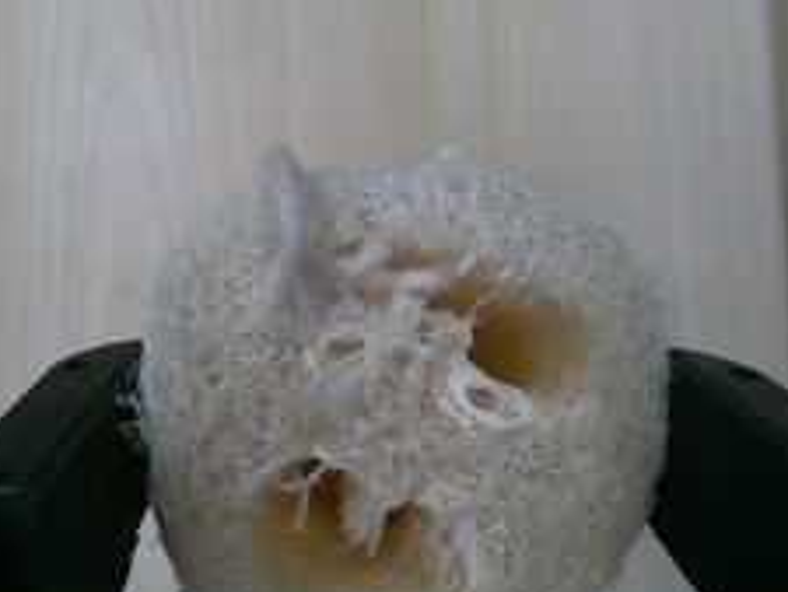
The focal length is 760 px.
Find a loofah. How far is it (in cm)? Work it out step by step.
Pixel: (401, 369)
Edges: (144, 422), (659, 432)
Apparent size = sqrt((659 - 144)^2 + (432 - 422)^2) = 515 px
Real size: about 5.1 cm
Distance = focal length * real size / apparent size = 760 * 5.1 / 515 = 7.5 cm
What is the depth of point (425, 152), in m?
0.161
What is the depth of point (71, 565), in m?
0.071
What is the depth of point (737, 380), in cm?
8.1
